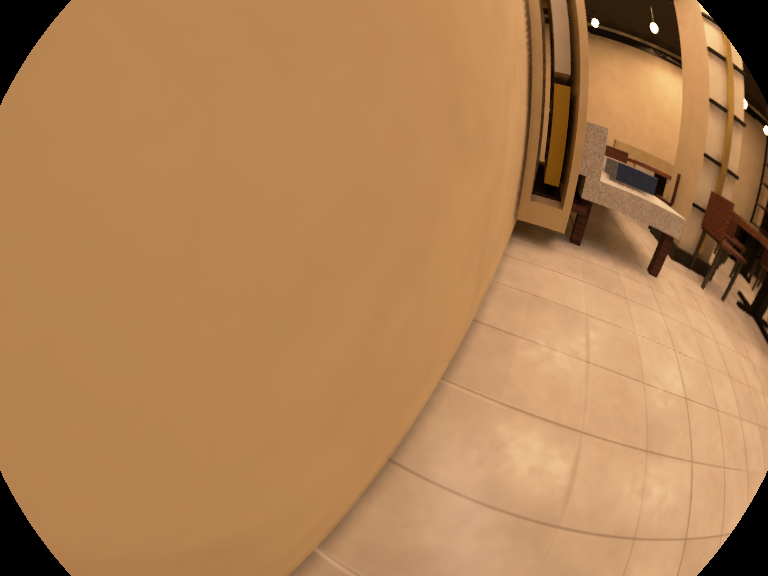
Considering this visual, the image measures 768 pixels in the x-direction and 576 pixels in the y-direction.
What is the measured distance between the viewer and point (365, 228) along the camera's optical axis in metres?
0.182

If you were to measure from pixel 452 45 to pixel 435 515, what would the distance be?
0.835m

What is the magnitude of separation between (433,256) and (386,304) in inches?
4.39

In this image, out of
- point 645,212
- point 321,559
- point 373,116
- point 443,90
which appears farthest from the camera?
point 645,212

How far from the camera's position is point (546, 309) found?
95.8 cm

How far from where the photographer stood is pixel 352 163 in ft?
0.481

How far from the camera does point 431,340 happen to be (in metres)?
0.461

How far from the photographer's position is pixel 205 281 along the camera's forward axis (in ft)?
0.303

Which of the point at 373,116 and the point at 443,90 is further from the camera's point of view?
the point at 443,90

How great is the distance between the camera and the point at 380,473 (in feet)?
1.700

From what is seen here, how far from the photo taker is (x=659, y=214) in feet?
2.933

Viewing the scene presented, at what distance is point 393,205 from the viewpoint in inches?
8.02

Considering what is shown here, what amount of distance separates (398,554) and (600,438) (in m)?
0.652

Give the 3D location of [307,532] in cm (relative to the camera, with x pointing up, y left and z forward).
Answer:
(-41.4, 12.9, 27.9)

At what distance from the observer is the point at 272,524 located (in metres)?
0.185

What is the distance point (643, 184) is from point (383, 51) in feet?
7.166

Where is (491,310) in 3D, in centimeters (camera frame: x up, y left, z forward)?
(-9.1, -43.6, 97.6)

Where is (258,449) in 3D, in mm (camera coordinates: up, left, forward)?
(-119, 92, 147)

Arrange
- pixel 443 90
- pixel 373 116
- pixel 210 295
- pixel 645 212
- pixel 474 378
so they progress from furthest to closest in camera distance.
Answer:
pixel 645 212
pixel 474 378
pixel 443 90
pixel 373 116
pixel 210 295

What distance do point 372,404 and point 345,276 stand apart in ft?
0.680

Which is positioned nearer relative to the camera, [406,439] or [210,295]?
[210,295]

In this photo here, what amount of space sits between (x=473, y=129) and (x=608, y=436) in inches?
35.71

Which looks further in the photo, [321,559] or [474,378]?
[474,378]
